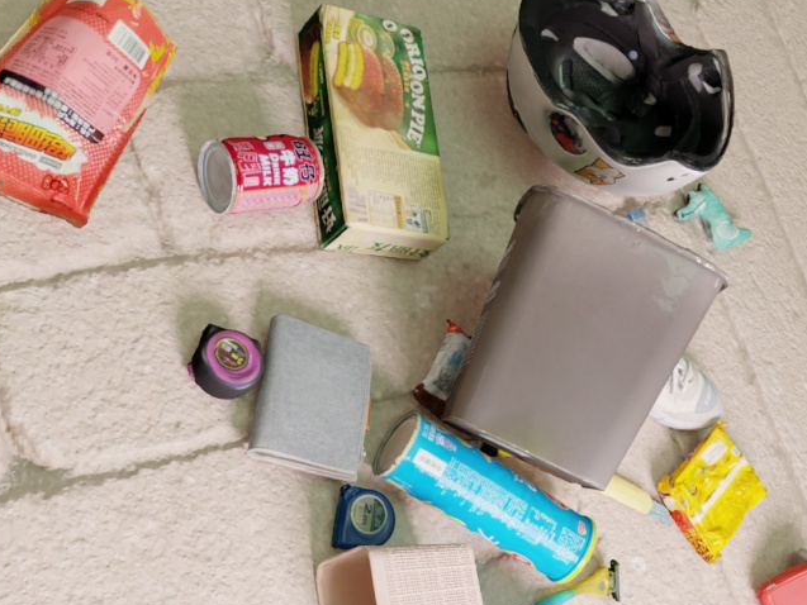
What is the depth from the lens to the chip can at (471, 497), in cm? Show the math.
Edges: (386, 437), (587, 561)
Physical size across the line of sight ≈ 21.8 cm
Size in the image = √((587 − 386)² + (561 − 437)²) = 236 px
Focal length ≈ 1160 px
Distance from the camera = focal length × physical size ÷ size in the image = 1160 × 21.8 ÷ 236 = 107.2 cm
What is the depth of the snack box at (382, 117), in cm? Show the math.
Edges: (357, 11), (384, 257)
Physical size across the line of sight ≈ 24.0 cm
Size in the image = √((384 − 357)² + (257 − 11)²) = 247 px
Distance from the camera = focal length × physical size ÷ size in the image = 1160 × 24.0 ÷ 247 = 112.7 cm
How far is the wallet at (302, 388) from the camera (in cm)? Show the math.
Edges: (327, 330), (302, 471)
Physical size across the line of sight ≈ 12.5 cm
Size in the image = √((327 − 302)² + (471 − 330)²) = 143 px
Distance from the camera = focal length × physical size ÷ size in the image = 1160 × 12.5 ÷ 143 = 101.4 cm
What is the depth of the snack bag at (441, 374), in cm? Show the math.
Edges: (463, 329), (424, 409)
Physical size across the line of sight ≈ 8.5 cm
Size in the image = √((463 − 424)² + (409 − 329)²) = 89 px
Distance from the camera = focal length × physical size ÷ size in the image = 1160 × 8.5 ÷ 89 = 110.8 cm
